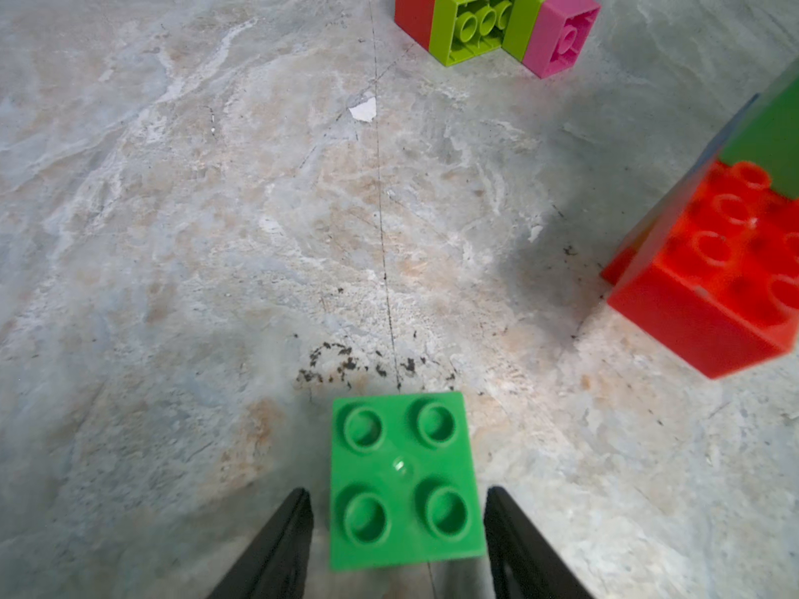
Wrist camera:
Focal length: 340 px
State the distance between the gripper fingertips and the green brick @ column 406, row 508. ~2.5 cm.
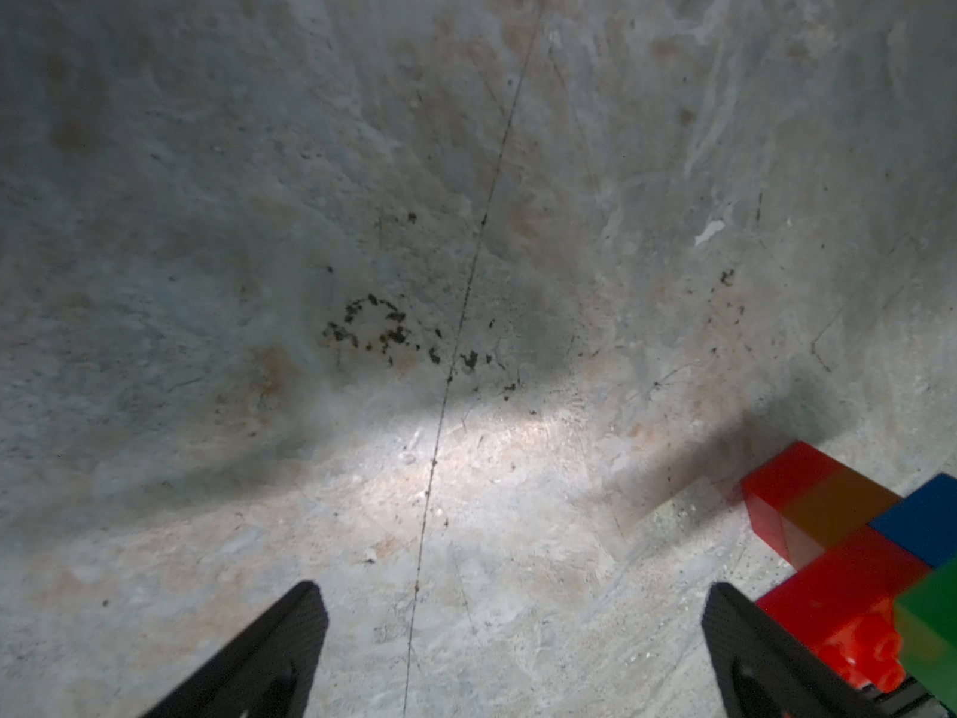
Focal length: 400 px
State the distance between the gripper fingertips and the blue brick @ column 949, row 514. ~14.9 cm.
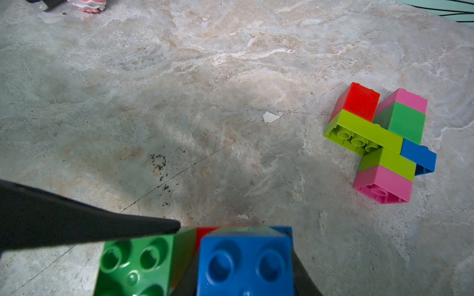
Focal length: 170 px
State the distance between the gripper fingertips and the small white scrap @ column 270, row 117. ~14.8 cm.
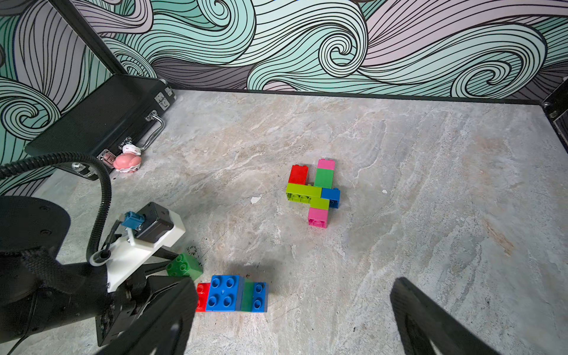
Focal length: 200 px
State the distance between the gripper fingertips and the dark green lego brick @ column 184, row 265. ~29.4 cm.
